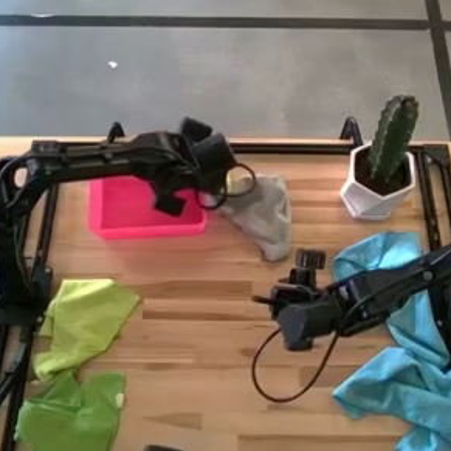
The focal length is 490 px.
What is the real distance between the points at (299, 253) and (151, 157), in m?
0.303
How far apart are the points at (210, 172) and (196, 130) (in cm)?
12.8
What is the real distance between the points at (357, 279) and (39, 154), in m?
0.494
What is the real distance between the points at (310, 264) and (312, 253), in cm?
1.9
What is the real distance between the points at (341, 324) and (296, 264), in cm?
15.8
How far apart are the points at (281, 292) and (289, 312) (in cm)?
6.9
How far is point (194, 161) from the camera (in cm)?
81.1
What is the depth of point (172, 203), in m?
0.960
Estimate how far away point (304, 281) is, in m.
0.882
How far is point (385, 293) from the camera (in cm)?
70.9
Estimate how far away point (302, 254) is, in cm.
85.6
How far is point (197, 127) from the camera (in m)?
0.930
